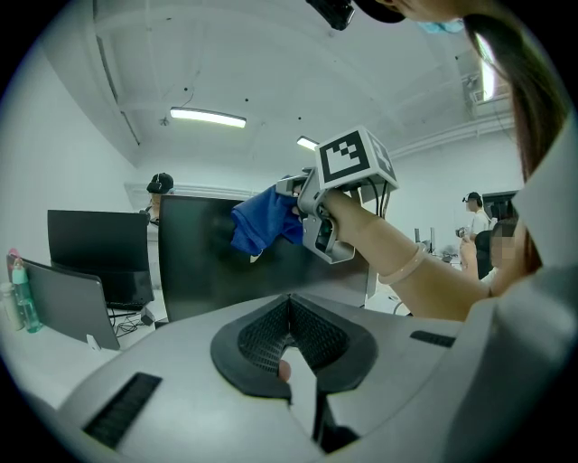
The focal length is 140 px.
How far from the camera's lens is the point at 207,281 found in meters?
0.227

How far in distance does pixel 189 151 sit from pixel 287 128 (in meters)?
2.260

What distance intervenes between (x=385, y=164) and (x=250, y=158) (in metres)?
3.595

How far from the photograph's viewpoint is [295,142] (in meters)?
2.946

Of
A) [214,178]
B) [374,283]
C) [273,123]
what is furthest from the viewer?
[214,178]

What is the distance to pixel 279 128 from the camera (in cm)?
252.7

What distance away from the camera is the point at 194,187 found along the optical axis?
238.1cm

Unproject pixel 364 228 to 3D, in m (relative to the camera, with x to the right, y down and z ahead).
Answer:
(0.096, -0.001, 0.159)

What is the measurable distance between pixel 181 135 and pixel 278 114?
2.158 metres

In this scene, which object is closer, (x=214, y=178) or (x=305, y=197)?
(x=305, y=197)

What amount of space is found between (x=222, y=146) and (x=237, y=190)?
1.227 m

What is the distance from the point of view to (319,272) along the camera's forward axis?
34.8cm

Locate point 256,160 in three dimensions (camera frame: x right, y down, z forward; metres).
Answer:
(-0.787, -1.747, 3.202)

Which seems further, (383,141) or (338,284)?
(383,141)

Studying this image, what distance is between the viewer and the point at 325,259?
0.177 metres

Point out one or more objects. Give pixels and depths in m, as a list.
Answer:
- cloth (262, 222): 0.248 m
- black panel (208, 271): 0.228 m

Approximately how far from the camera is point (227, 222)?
0.243 meters

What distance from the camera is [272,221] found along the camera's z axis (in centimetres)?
25.4
